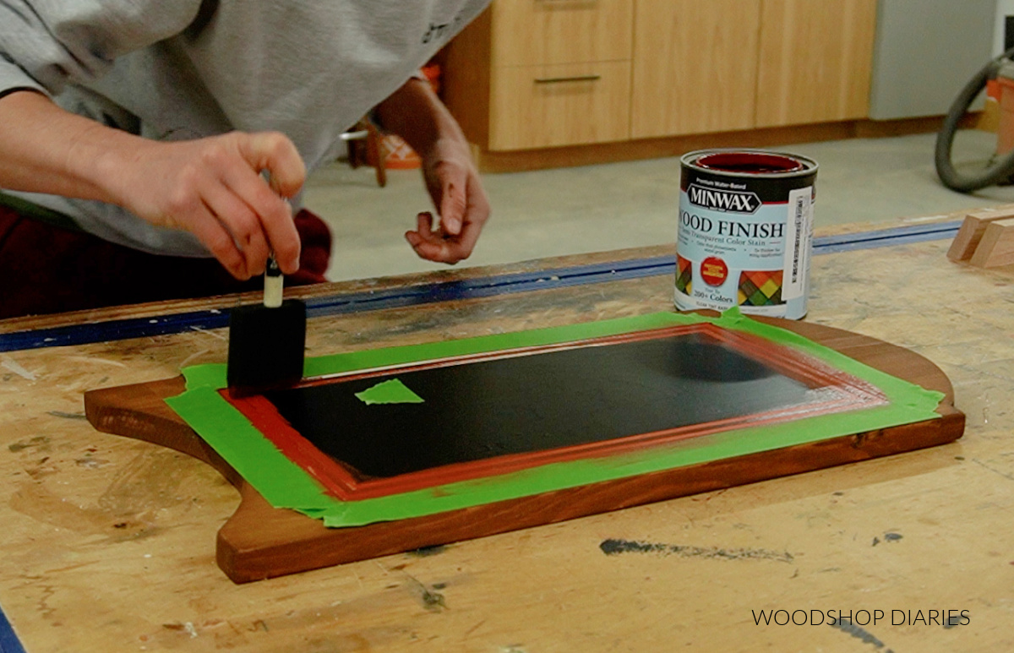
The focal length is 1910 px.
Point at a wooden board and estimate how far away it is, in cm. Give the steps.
Position in the image: (323, 545)
Endpoints: (91, 423), (962, 429)
Size in pixels = √((962 - 91)² + (429 - 423)²) = 871 px
True size ≈ 52.1 cm
Distance from the camera = focal length × true size / size in pixels = 1910 × 52.1 / 871 = 114.2 cm
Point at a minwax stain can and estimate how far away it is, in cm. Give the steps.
Position in the image: (744, 231)
Endpoints: (744, 312), (746, 150)
Size in pixels = √((746 - 744)² + (312 - 150)²) = 162 px
True size ≈ 12.3 cm
Distance from the camera = focal length × true size / size in pixels = 1910 × 12.3 / 162 = 145.0 cm
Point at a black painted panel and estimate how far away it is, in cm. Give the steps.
Position in the image: (534, 403)
Endpoints: (295, 427), (798, 383)
Size in pixels = √((798 - 295)² + (427 - 383)²) = 505 px
True size ≈ 32.9 cm
Distance from the camera = focal length × true size / size in pixels = 1910 × 32.9 / 505 = 124.4 cm
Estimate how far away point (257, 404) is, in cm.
123.2
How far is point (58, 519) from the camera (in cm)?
111.5
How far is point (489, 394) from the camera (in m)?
1.254
